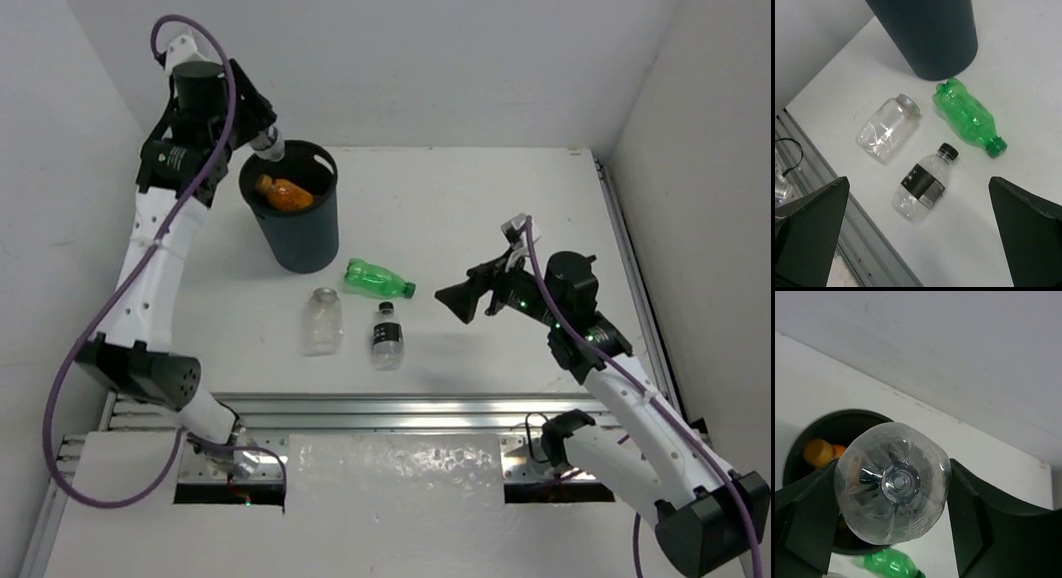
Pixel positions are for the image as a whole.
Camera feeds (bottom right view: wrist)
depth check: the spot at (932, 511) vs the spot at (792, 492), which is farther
spot at (932, 511)
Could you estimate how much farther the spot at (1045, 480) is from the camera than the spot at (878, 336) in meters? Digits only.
0.364
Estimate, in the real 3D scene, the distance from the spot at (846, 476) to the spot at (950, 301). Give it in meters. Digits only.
0.414
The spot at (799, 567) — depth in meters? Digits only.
0.083
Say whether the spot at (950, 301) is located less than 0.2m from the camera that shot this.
No
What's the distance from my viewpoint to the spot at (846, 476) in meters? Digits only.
0.129
